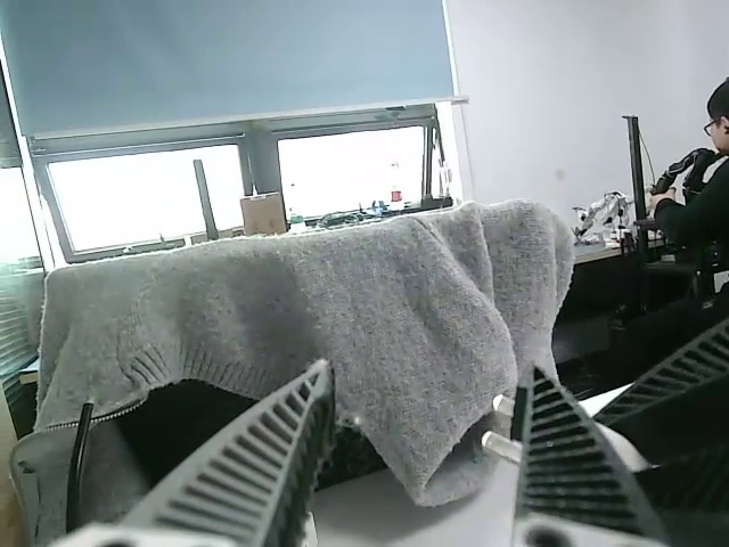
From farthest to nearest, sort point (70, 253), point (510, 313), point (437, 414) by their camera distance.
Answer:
point (70, 253) > point (510, 313) > point (437, 414)

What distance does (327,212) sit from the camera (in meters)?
2.652

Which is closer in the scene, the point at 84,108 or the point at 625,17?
the point at 84,108

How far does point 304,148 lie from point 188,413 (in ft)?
7.170

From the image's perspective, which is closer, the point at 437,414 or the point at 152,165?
the point at 437,414

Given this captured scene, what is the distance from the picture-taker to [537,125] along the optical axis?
2.787 m

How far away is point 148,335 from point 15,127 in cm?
210.5

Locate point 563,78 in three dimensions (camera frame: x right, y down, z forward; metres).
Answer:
(1.060, -1.053, 2.766)

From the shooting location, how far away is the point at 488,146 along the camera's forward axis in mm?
2759

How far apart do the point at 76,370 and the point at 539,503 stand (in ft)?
1.297

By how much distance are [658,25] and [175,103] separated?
8.403 ft

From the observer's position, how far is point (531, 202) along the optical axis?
49.2 centimetres

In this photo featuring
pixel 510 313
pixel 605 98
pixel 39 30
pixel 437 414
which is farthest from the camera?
pixel 605 98

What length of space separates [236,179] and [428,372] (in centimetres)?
217.9

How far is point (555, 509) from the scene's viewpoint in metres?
0.083

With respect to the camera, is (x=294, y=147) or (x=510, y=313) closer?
(x=510, y=313)

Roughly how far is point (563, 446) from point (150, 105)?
7.733ft

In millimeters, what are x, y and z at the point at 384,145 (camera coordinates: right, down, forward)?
(100, -678, 2692)

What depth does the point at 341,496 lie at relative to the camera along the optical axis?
0.482m

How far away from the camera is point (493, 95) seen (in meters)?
2.706

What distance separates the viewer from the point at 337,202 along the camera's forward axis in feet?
8.739

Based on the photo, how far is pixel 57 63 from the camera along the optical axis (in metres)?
2.020

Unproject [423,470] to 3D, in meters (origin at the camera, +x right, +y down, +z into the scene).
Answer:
(0.043, 0.145, 0.383)
